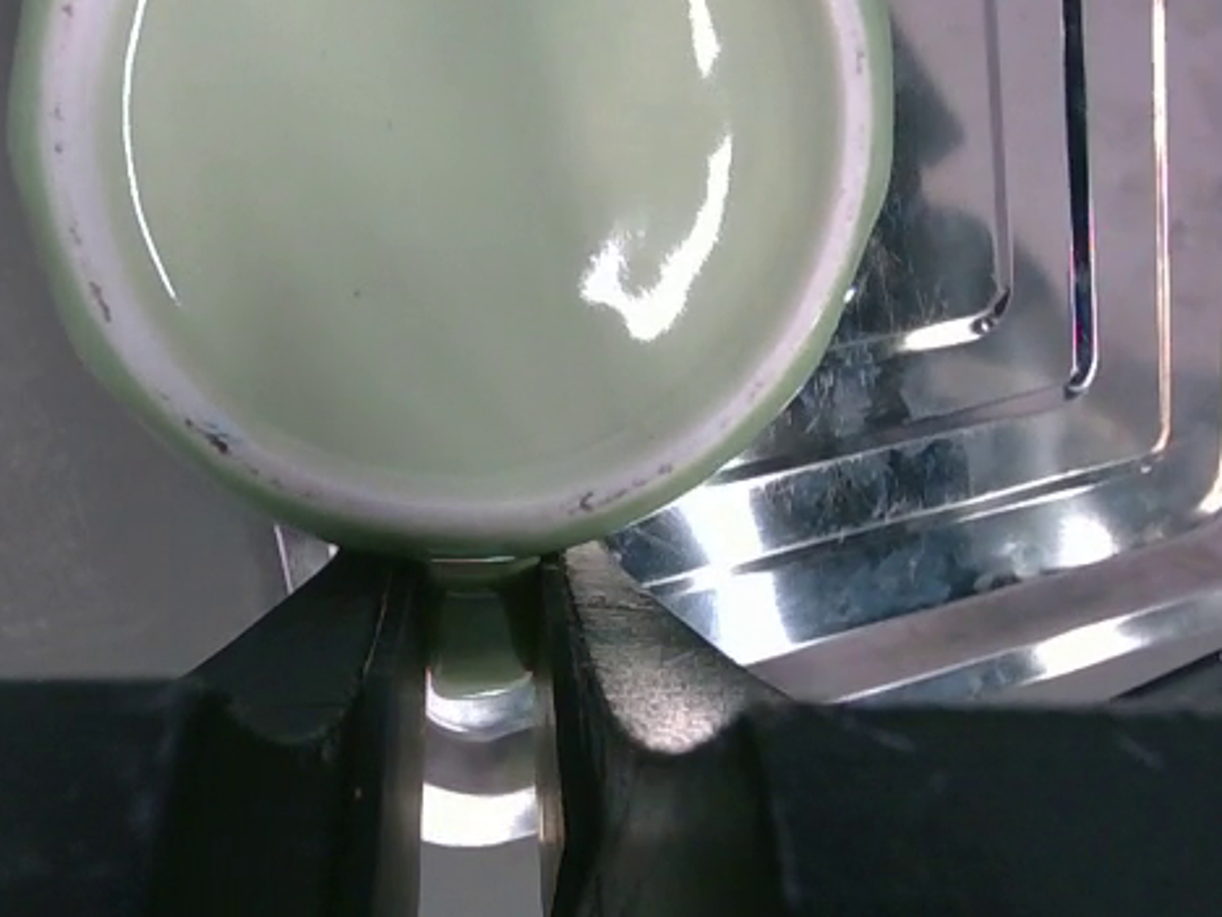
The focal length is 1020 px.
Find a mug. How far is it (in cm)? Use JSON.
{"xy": [453, 90], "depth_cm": 8.7}
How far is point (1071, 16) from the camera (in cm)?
22.6
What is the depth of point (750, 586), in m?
0.234
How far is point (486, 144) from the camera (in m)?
0.088
